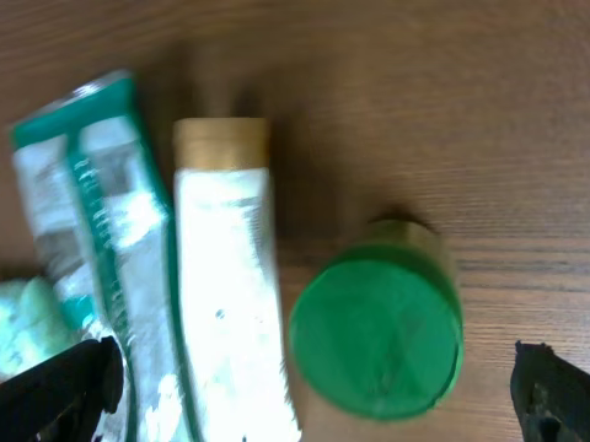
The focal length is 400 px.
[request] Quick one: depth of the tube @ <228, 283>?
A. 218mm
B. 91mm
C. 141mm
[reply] A
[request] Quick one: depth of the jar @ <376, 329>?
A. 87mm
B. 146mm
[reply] B
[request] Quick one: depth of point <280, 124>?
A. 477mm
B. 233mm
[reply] B
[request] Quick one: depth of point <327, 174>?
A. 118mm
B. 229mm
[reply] B
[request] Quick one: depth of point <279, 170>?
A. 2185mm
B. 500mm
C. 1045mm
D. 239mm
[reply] D
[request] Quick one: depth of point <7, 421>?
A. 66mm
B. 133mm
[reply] A
